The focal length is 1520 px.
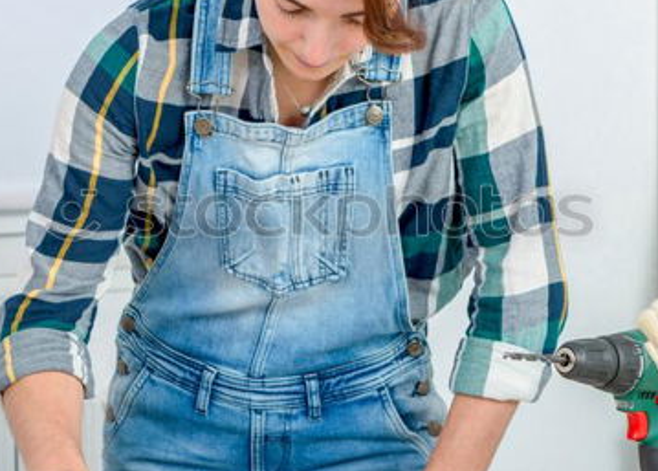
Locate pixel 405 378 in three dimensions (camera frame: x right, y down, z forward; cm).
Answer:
(9, 17, 182)

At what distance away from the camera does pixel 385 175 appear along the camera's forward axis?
1.76 metres

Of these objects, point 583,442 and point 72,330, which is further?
point 583,442

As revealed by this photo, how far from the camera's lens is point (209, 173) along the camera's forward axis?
174cm

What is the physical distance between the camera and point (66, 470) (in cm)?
151

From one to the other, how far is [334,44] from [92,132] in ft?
0.99

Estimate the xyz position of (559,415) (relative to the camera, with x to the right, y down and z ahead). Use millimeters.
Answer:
(469, 365, 3099)

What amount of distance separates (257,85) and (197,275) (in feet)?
0.77

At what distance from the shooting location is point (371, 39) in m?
1.56

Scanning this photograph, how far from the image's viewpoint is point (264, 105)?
175cm

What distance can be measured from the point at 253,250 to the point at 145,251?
146 mm

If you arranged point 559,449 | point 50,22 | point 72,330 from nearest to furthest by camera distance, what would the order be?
point 72,330 → point 50,22 → point 559,449

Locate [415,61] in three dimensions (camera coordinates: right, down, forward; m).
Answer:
(0.10, -0.20, 1.76)

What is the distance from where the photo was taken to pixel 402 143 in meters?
1.78

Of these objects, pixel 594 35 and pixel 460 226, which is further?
pixel 594 35

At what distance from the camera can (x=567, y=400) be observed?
10.2 feet

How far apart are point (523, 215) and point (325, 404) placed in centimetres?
32

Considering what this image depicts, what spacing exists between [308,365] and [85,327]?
0.87 ft

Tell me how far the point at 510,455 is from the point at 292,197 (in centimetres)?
146

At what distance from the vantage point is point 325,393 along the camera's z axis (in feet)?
5.81

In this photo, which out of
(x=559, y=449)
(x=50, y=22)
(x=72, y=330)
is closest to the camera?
(x=72, y=330)

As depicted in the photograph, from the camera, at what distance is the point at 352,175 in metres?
1.75
